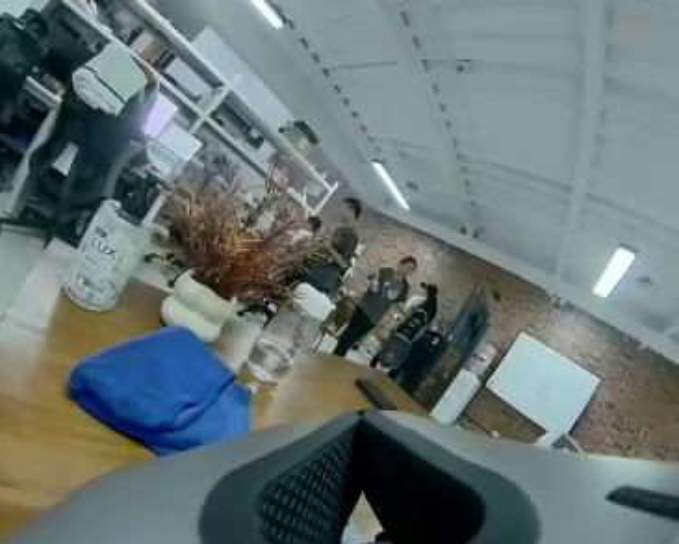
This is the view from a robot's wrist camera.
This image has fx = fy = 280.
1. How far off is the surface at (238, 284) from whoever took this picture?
14.4 inches
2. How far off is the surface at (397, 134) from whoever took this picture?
129.0 inches
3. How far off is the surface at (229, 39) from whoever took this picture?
102.2 inches
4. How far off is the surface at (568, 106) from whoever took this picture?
58.5 inches
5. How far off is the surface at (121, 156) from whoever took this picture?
48.3 inches
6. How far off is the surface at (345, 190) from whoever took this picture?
179.5 inches
